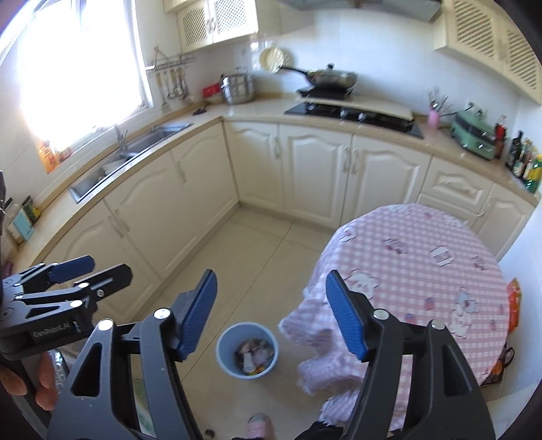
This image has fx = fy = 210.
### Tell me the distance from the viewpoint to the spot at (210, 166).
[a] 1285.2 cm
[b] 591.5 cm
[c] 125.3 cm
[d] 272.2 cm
c

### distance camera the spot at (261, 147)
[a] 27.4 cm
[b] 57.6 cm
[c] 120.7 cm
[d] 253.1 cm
c

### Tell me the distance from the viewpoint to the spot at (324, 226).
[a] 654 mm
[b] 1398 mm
b

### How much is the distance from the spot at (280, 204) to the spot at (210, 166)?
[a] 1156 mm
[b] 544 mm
b

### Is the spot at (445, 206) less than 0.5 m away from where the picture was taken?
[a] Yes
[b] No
b

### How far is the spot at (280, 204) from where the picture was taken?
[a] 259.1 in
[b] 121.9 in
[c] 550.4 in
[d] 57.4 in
d

